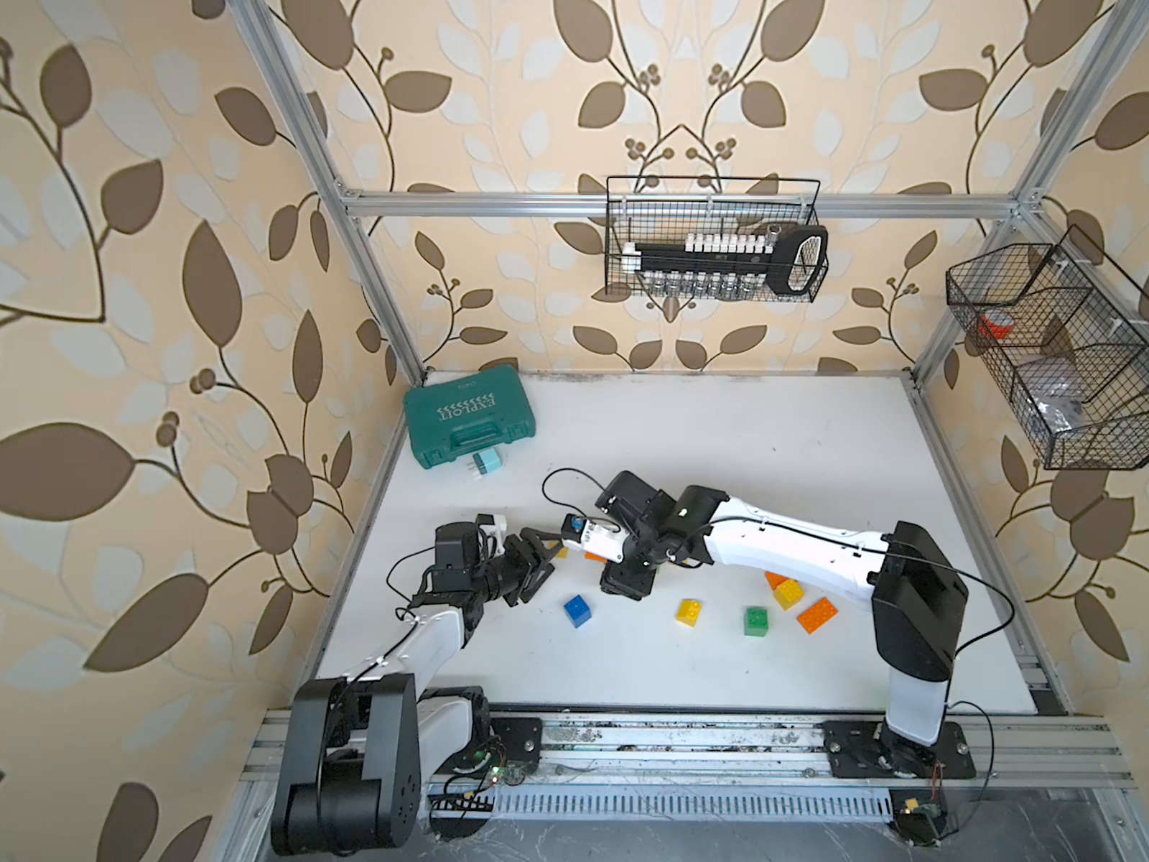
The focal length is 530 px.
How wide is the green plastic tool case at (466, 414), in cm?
16.5
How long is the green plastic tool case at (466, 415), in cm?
24.9
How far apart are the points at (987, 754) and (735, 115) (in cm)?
100.1
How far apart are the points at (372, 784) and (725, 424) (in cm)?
88.8
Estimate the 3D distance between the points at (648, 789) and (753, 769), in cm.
14.9
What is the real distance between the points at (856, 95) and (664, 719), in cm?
99.0
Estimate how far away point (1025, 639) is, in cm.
89.2
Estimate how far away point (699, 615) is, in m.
0.874
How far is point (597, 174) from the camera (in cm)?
90.7
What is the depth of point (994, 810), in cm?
70.5
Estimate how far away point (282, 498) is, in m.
0.812
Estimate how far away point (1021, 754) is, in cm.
76.7
